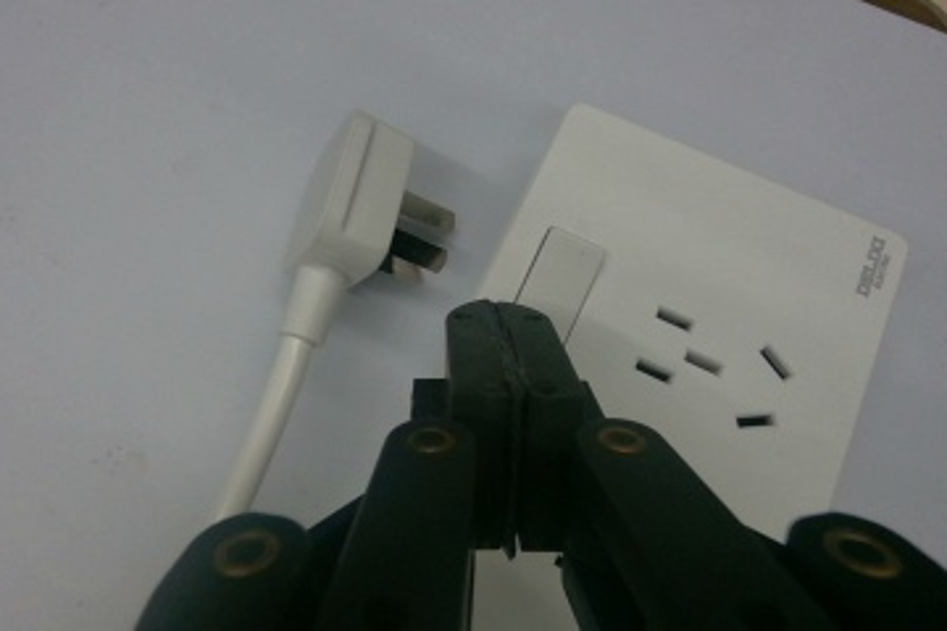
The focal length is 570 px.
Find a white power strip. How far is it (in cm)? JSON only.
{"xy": [708, 282], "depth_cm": 12.7}
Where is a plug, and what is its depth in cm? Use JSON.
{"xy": [348, 243], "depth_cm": 12.0}
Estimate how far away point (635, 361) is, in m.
0.122
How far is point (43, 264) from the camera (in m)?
0.158
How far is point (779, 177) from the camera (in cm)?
16.0
